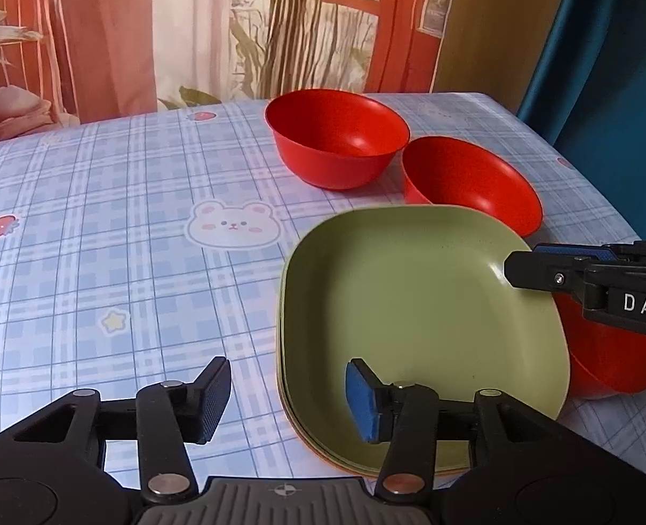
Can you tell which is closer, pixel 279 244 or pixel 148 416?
pixel 148 416

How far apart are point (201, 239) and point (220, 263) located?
0.080 ft

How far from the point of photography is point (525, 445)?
0.220 ft

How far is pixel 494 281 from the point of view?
8.15 inches

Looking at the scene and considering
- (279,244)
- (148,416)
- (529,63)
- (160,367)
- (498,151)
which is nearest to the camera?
(148,416)

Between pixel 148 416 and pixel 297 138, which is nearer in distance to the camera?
pixel 148 416

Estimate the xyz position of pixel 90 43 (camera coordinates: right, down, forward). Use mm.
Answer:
(-260, -257, 354)

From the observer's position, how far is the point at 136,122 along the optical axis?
345mm

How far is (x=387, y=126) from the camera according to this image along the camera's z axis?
0.32m

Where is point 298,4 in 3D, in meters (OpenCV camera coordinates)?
(-0.021, -0.301, 0.398)

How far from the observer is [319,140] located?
1.103 feet

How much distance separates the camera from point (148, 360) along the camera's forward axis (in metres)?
0.19

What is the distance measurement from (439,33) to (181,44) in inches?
13.13

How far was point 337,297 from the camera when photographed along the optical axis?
19.5 centimetres

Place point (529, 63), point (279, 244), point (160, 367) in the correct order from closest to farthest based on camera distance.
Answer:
point (160, 367)
point (279, 244)
point (529, 63)

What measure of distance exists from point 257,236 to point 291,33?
1.007ft

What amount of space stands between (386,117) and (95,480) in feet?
1.05

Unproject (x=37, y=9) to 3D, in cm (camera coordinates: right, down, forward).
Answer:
(-30.1, -28.3, 28.6)

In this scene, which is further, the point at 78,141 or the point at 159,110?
the point at 159,110

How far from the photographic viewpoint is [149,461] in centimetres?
6.2

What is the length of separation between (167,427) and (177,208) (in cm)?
22.0

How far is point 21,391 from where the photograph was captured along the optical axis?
163 millimetres

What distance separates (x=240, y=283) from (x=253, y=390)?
0.07 m
